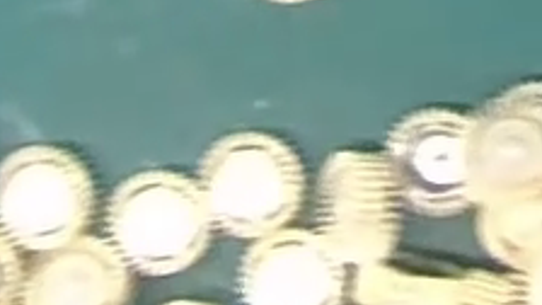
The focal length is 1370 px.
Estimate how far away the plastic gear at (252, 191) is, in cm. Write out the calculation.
Opposite edges: (251, 131), (251, 238)
Actual size ≈ 3.2 cm
Size in pixels = 238 − 131 = 107 px
Distance from the camera = focal length × actual size / size in pixels = 1370 × 3.2 / 107 = 41.0 cm
